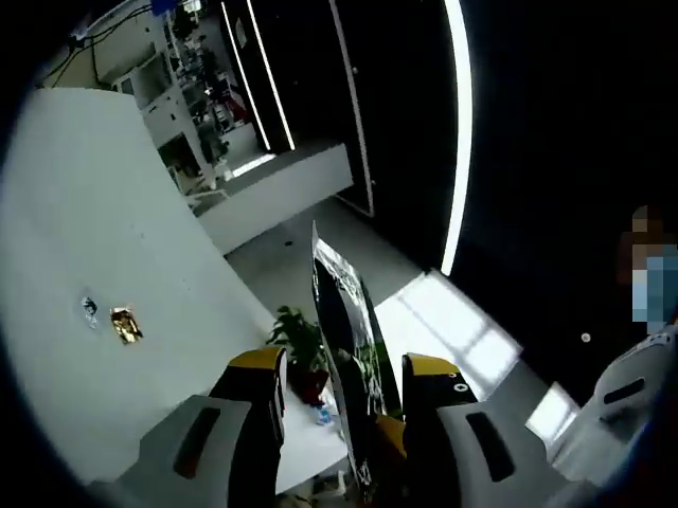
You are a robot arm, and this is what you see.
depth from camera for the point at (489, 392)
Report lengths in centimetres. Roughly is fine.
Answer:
171 centimetres.
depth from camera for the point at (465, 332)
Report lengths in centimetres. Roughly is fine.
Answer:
226 centimetres.
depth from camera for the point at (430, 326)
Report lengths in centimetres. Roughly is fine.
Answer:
244 centimetres.
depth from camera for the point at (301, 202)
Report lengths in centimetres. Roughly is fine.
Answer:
314 centimetres.
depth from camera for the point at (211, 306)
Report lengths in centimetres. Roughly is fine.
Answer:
66 centimetres.
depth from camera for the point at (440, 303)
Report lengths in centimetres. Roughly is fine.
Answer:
260 centimetres.
